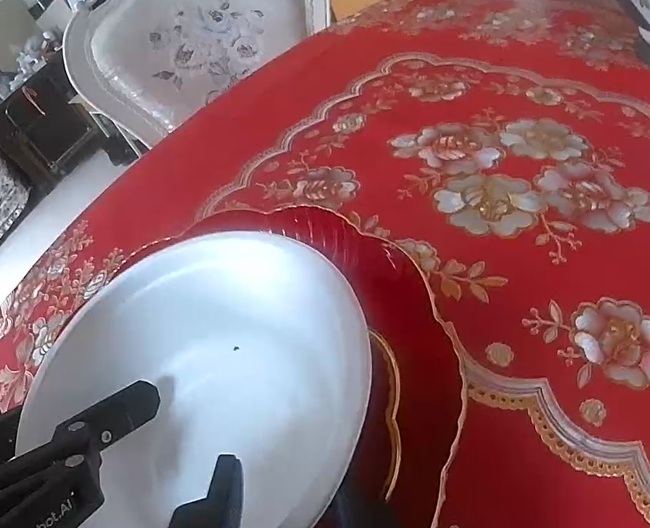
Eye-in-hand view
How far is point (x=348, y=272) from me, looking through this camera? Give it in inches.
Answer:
Its depth is about 6 inches.
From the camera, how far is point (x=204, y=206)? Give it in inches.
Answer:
I'd say 12 inches.
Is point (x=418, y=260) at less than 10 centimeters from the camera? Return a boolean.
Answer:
False
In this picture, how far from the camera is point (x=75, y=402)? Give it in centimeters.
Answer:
I'd say 17 centimeters.
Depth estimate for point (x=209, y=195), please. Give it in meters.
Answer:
Estimated at 0.32 meters.
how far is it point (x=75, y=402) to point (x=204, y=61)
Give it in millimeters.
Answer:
697 millimeters or so.
